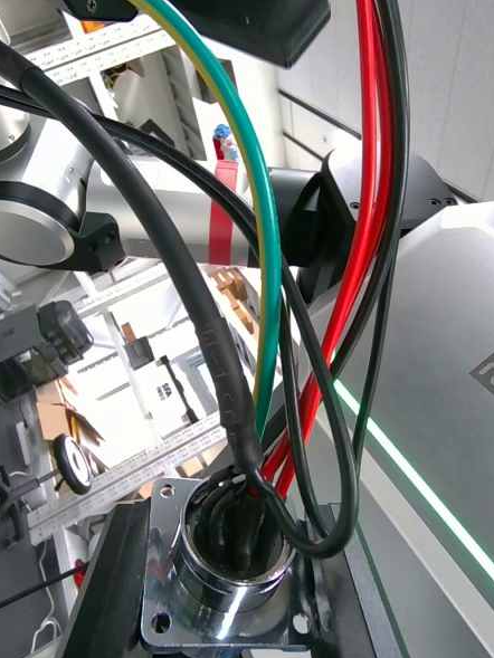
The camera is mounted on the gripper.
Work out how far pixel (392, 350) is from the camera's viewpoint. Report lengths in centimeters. 21.5
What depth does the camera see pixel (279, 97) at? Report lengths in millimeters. 4559
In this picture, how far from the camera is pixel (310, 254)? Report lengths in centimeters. 39.3
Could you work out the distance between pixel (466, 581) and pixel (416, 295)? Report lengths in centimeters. 12.4
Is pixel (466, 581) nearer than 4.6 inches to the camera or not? Nope.
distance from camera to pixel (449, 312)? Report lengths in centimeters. 20.9
